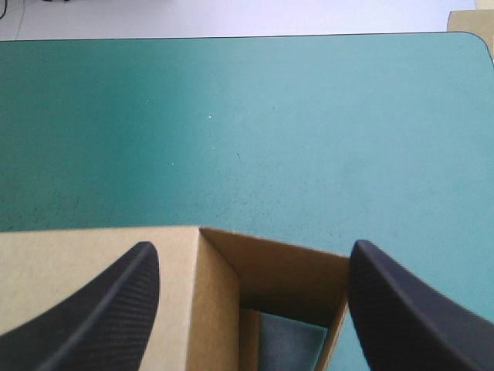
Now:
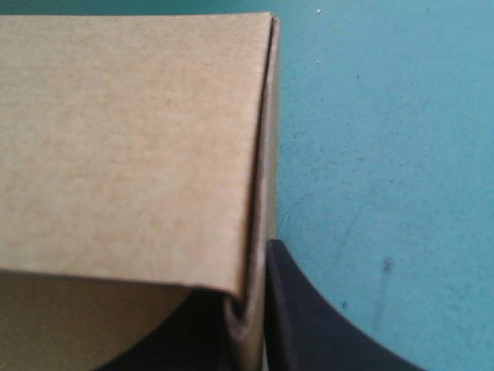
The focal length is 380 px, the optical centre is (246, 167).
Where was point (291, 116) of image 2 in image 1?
[200, 184]
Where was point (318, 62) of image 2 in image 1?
[213, 148]
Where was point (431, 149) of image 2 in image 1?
[284, 190]
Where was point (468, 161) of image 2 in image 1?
[305, 194]
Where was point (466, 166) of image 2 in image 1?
[304, 197]
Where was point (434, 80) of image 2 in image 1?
[282, 149]
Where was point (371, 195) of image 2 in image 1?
[253, 224]
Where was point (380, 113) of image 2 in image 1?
[253, 174]
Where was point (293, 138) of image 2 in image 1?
[203, 198]
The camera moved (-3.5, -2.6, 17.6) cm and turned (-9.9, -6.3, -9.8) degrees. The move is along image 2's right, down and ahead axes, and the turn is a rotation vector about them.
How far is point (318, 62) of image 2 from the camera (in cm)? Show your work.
In image 1: (213, 148)
Lens distortion: small
With the camera's turn undone = (213, 148) rotated by (9.9, 6.3, 9.8) degrees = (264, 79)
Shift in x = 264 − 318 = -54 px
Pixels from centre = 264 − 246 = 18 px
Depth = (focal length × move right − pixels from centre × move ahead) / shift = (380 × (-3.5) − 18 × 17.6) / (-54) = (-1330 − 316.8) / (-54) = -1646.8 / (-54) = 30.5 cm
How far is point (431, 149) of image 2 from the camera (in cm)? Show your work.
In image 1: (284, 190)
Lens distortion: small
With the camera's turn undone = (284, 190) rotated by (9.9, 6.3, 9.8) degrees = (328, 134)
Shift in x = 328 − 431 = -103 px
Pixels from centre = 328 − 246 = 82 px
Depth = (focal length × move right − pixels from centre × move ahead) / shift = (380 × (-3.5) − 82 × 17.6) / (-103) = (-1330 − 1443.2) / (-103) = -2773.2 / (-103) = 26.9 cm
